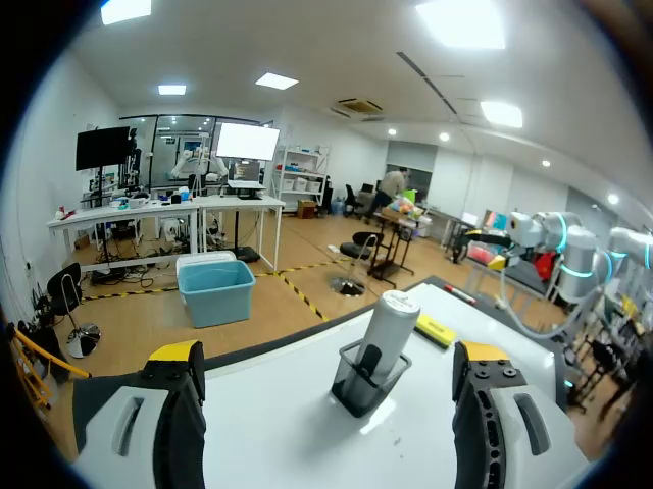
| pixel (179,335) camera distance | 1.12 m |
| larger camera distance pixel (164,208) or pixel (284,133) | Pixel (284,133) |
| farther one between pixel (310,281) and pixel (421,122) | Pixel (421,122) |
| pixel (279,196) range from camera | 4.31 m |
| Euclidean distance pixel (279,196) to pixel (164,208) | 3.19 m |
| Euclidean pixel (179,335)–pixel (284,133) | 4.39 m |
